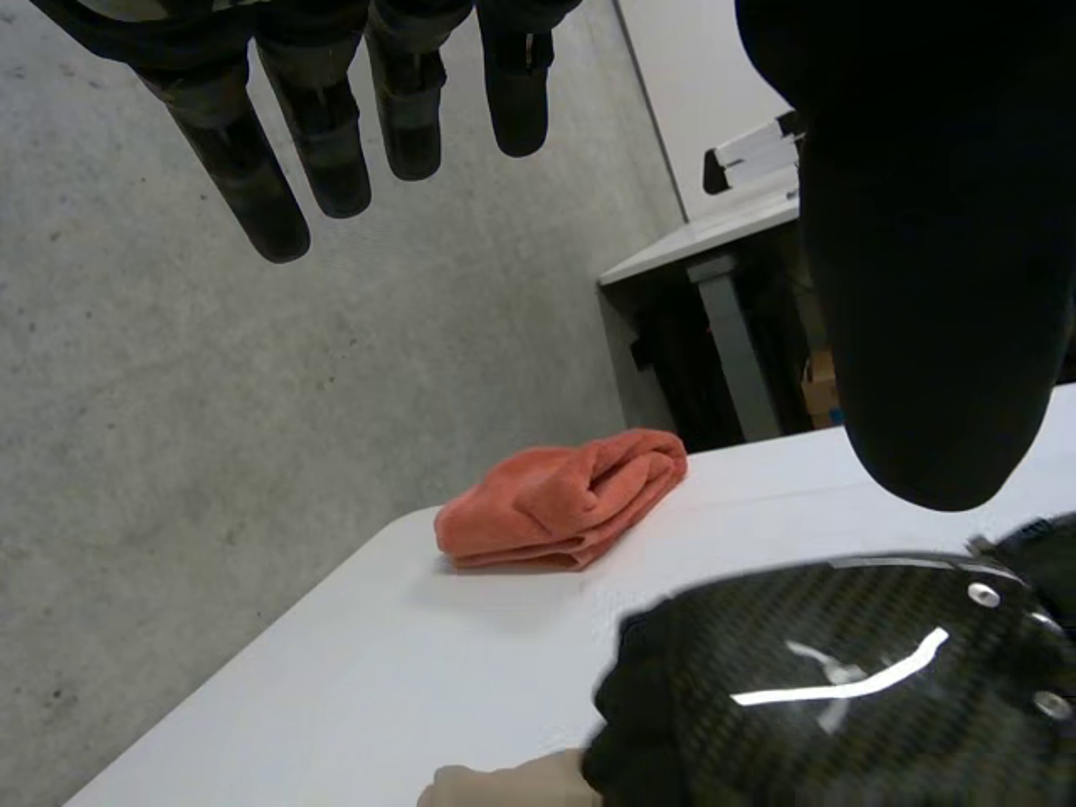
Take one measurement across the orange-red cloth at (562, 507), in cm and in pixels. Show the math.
True span ≈ 23.3 cm
Edges: (435, 531), (673, 487)
Span in pixels = √((673 − 435)² + (531 − 487)²) = 242 px
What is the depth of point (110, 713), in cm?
57.2
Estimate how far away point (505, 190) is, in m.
1.41
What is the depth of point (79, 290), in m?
0.63
